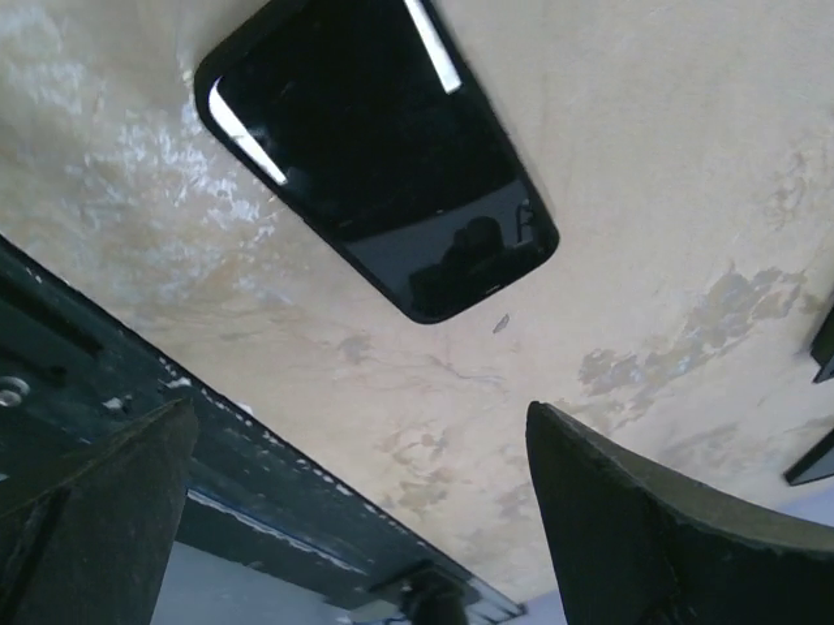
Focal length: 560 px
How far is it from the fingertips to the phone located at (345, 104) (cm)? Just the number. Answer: 9.3
